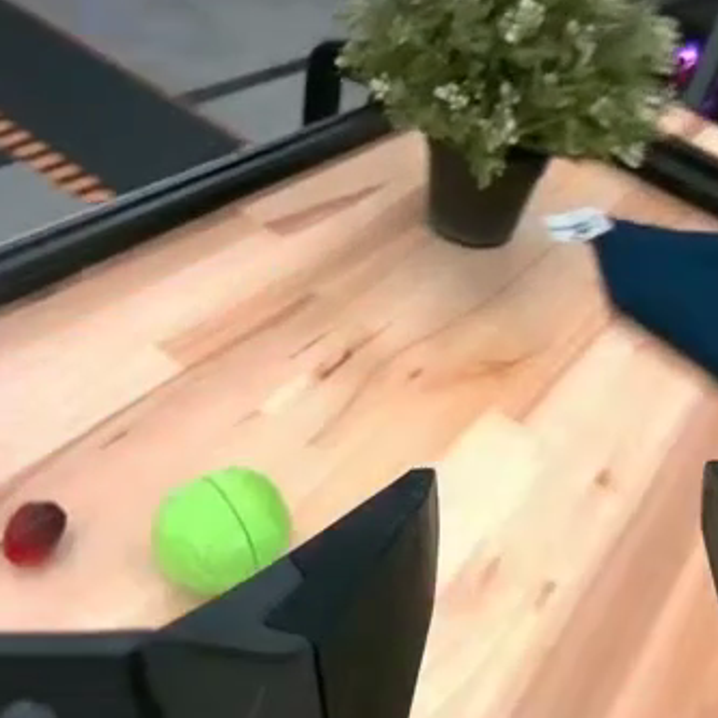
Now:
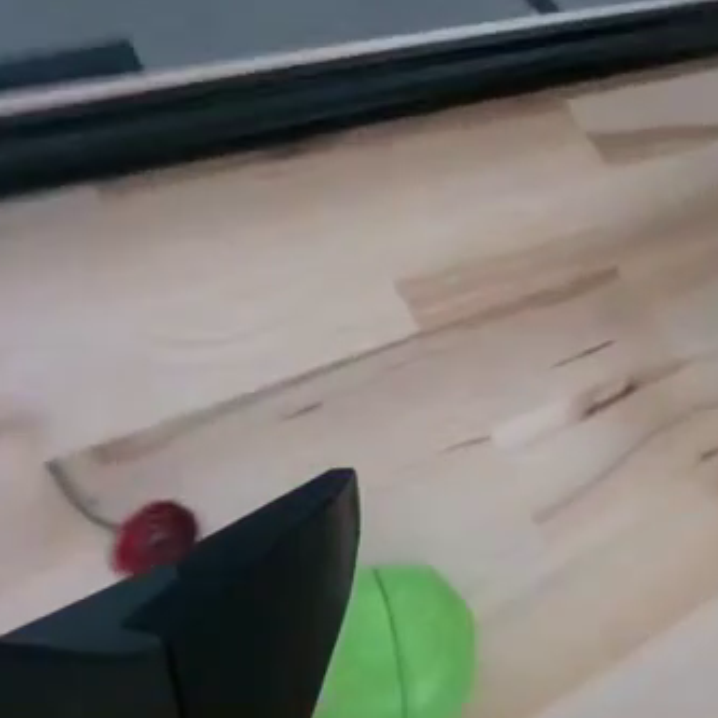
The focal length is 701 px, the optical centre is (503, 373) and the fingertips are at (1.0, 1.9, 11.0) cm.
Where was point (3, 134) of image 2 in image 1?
out of view
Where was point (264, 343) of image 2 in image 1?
[69, 409]
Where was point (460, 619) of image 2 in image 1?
[276, 495]
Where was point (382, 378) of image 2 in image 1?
[168, 402]
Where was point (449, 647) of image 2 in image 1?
[273, 510]
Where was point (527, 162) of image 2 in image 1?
[224, 252]
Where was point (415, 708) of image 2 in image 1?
[257, 543]
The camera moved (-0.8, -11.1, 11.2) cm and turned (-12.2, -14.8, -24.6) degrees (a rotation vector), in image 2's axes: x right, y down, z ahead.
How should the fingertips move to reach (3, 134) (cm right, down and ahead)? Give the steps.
Same point in image 1: out of view, so can't triangulate
Depth by eye ≈ 22.9 cm
Right of the camera ≈ -16.6 cm
Down from the camera ≈ -7.9 cm
Offset = (right, down, depth) − fingertips = (-16.6, -7.9, 22.9) − (1.0, 1.9, 11.0) = (-17.6, -9.8, 11.9) cm
Would closing now pinch that exact spot? no
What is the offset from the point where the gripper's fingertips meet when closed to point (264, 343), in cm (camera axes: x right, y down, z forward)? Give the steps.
Same point in image 1: (69, 409)
Lens distortion: small
Without the rotation = (69, 409) rotated by (12.2, 14.8, 24.6) degrees = (327, 132)
Parallax in y = 132 − 343 = -211 px
Pixels from centre = 132 − 373 = -241 px
Depth = (focal length × move down − pixels from centre × move ahead) ÷ parallax = (701 × (-11.1) − (-241) × 11.2) ÷ (-211) = (-7781.1 − (-2699.2)) ÷ (-211) = -5081.9 ÷ (-211) = 24.1 cm
Right of the camera = (x − centre x) × depth ÷ focal length = (264 − 503) × 24.1 ÷ 701 = -8.2 cm
Down from the camera = (y − centre y) × depth ÷ focal length = (343 − 373) × 24.1 ÷ 701 = -1.0 cm
Offset = (right, down, depth) − fingertips = (-8.2, -1.0, 24.1) − (1.0, 1.9, 11.0) = (-9.2, -2.9, 13.1) cm
Would closing now pinch that exact spot? no
